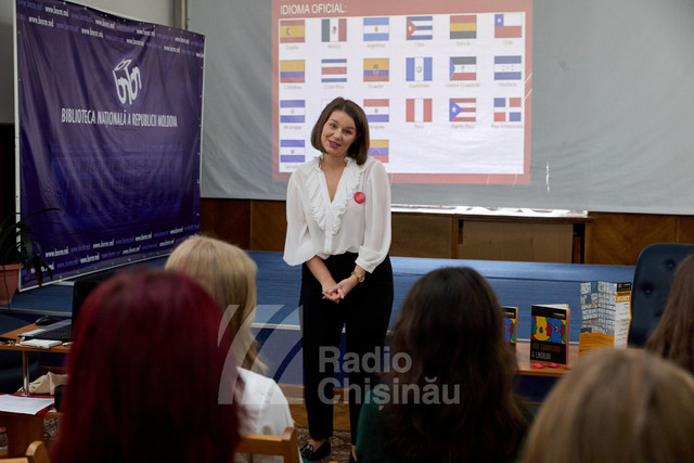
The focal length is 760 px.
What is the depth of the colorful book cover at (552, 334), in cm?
260.0
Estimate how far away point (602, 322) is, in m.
2.65
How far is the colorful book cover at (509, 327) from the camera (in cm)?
267.0
